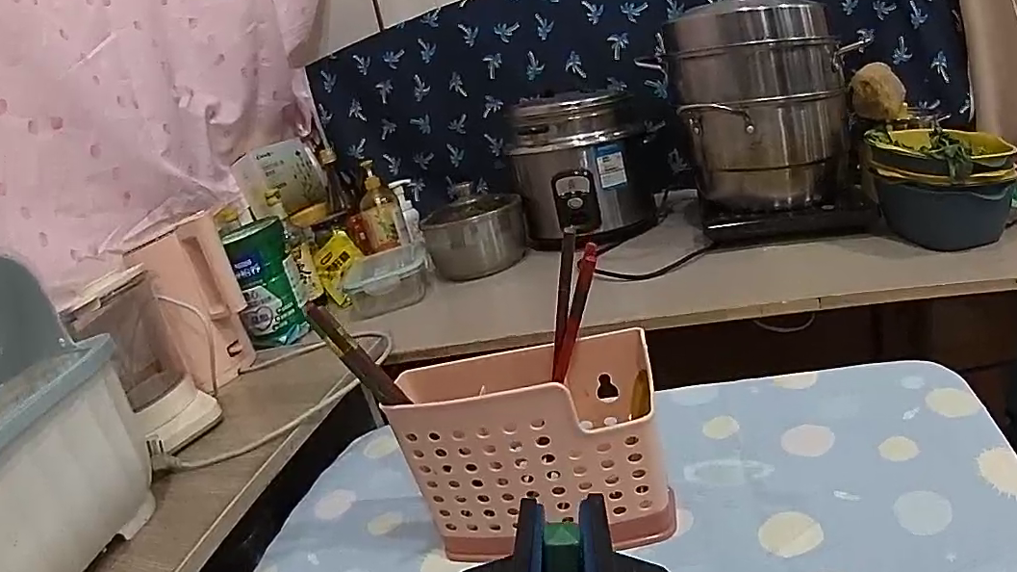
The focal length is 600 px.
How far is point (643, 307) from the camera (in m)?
0.736
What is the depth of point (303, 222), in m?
1.137
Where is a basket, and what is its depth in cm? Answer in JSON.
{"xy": [491, 434], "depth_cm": 39.5}
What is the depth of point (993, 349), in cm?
75.0
